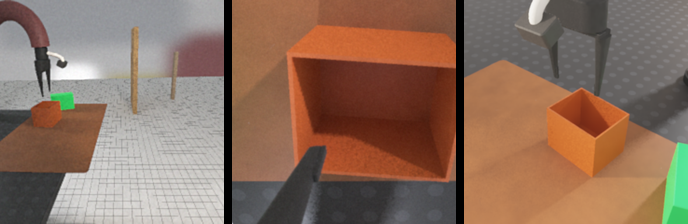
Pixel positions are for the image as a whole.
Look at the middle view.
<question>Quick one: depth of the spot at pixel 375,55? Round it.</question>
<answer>About 16 cm</answer>
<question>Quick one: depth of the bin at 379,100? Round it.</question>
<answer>About 26 cm</answer>
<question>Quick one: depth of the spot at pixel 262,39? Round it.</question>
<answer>About 25 cm</answer>
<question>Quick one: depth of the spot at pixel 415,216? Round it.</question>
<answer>About 32 cm</answer>
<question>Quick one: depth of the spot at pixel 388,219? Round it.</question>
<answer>About 33 cm</answer>
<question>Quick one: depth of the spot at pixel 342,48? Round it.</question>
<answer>About 18 cm</answer>
